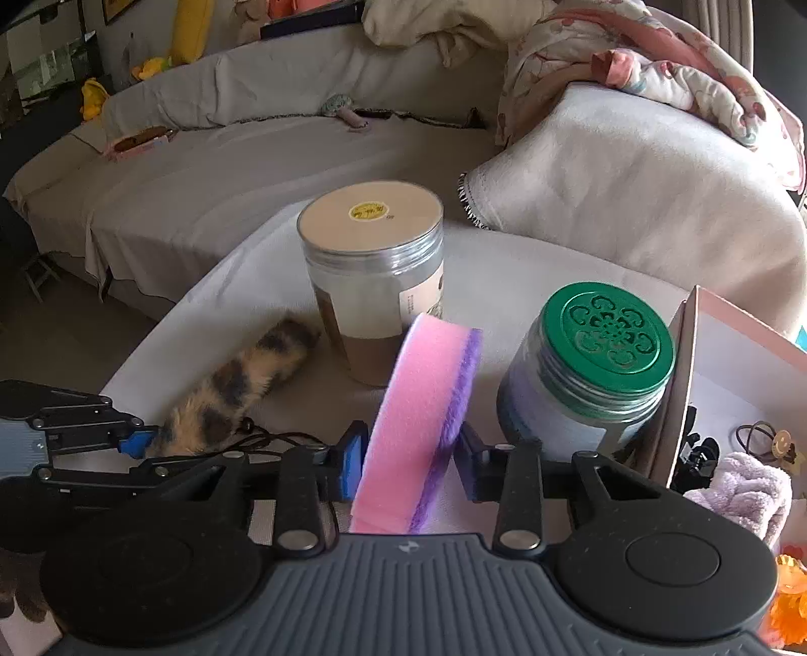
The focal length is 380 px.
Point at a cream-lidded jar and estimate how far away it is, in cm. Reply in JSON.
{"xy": [371, 237], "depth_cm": 16.6}
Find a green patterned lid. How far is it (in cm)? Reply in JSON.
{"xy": [603, 331], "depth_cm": 14.7}
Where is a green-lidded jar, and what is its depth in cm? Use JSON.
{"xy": [586, 377], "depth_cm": 13.4}
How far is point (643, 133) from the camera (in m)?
0.21
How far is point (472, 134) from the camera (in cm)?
70.2
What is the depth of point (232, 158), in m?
0.73
